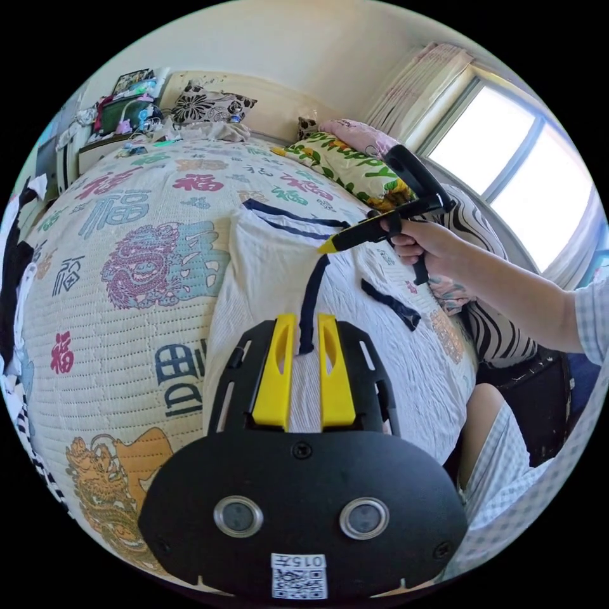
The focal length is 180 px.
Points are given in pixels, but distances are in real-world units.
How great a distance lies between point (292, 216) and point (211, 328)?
14.26 inches

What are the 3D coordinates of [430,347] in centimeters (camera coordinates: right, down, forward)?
(31.9, 9.6, 39.2)

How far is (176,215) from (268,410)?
0.42 meters

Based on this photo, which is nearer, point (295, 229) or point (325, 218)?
point (295, 229)

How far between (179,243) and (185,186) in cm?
27.9

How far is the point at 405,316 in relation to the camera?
39.6 centimetres

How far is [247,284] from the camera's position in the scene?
255mm

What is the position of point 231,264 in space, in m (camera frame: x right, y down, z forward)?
(-0.122, -0.075, 0.265)

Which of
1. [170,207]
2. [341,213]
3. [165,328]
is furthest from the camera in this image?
[341,213]

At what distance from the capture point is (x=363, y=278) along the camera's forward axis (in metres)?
0.40

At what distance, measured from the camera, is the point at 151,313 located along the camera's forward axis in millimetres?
177

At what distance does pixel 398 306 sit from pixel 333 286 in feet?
0.59

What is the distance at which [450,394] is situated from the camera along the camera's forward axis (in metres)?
0.33

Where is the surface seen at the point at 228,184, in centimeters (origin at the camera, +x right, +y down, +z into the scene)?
(-24.7, -39.5, 44.1)

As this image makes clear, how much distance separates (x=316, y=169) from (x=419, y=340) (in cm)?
134.5

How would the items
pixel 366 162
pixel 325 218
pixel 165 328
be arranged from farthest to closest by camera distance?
pixel 366 162, pixel 325 218, pixel 165 328

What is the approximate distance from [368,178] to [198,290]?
1267 millimetres

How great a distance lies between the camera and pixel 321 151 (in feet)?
3.59

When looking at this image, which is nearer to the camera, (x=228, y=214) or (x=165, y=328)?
(x=165, y=328)

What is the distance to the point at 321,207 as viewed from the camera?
582 millimetres

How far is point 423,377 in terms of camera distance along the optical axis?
32.3 cm

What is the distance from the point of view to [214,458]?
40 millimetres
